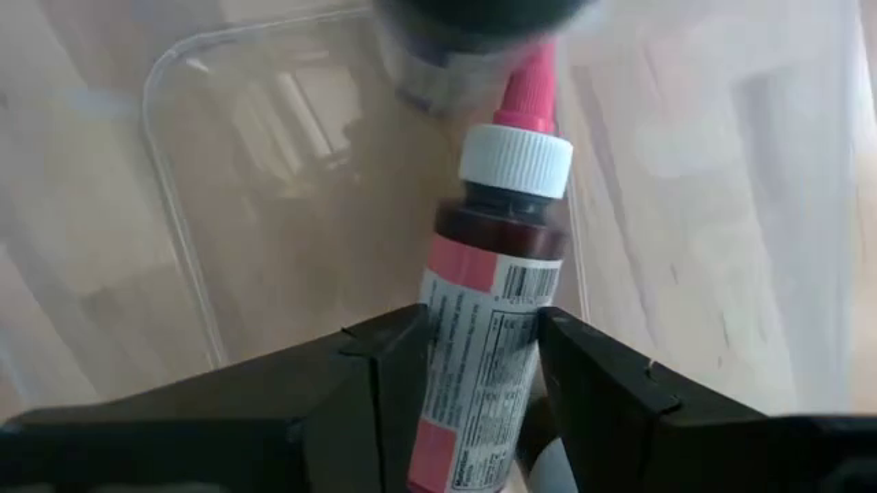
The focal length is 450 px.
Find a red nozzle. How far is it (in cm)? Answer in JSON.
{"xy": [525, 111], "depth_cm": 9.9}
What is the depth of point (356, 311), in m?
0.140
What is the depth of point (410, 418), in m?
0.083
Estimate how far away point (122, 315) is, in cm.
13.4
